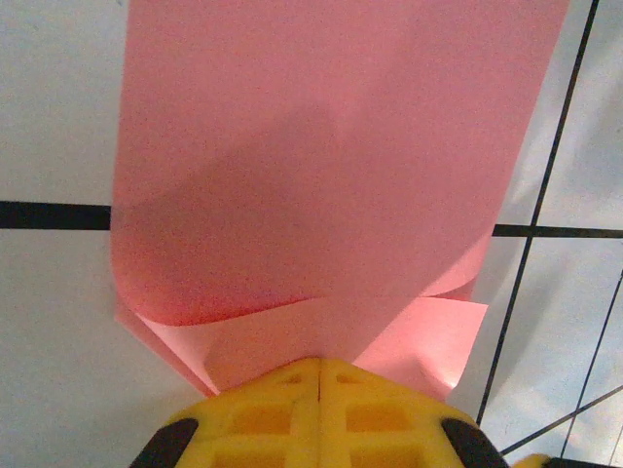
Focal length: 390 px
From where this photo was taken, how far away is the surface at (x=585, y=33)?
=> Around 0.119m
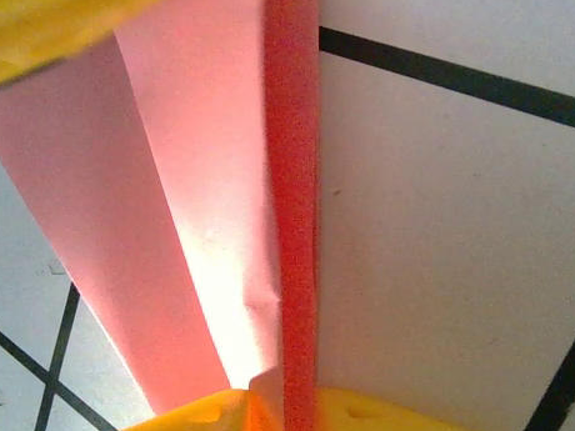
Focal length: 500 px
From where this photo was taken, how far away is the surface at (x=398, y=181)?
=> Around 0.084m
